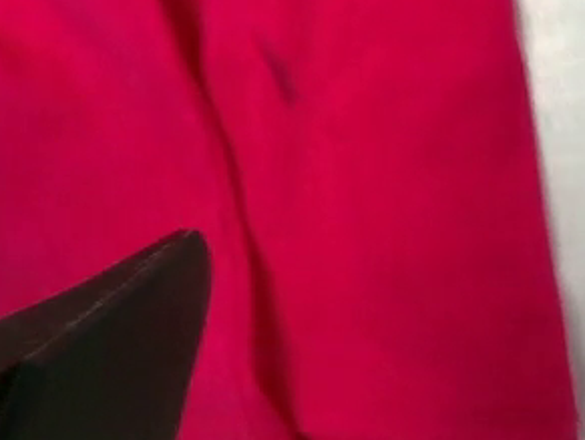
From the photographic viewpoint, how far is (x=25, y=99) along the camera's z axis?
295mm

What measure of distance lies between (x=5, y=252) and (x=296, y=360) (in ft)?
0.387

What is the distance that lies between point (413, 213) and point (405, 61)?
0.047 meters

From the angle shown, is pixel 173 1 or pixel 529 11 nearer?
pixel 529 11

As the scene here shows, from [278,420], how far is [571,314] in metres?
0.099

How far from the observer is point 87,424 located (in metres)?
0.107

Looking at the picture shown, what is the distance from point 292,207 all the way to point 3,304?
0.390 feet

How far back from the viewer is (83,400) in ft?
0.347

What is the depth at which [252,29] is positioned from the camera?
10.01 inches

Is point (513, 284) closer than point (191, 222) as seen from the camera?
Yes

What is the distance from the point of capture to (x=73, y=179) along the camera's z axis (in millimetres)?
289

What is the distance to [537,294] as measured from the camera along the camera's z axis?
0.739 ft

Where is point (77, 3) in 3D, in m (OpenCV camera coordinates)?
(-0.073, -0.075, 0.280)

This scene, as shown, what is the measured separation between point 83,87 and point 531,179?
0.157 m

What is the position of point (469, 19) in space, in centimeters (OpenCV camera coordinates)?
(5.3, -6.0, 22.8)

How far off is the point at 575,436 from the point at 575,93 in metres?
0.099

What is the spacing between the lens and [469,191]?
0.232m

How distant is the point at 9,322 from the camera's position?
10.8 cm

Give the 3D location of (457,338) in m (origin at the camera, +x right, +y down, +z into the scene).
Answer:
(0.050, 0.035, 0.236)

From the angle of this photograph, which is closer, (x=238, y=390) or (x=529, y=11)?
(x=529, y=11)

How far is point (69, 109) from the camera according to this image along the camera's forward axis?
11.32 inches
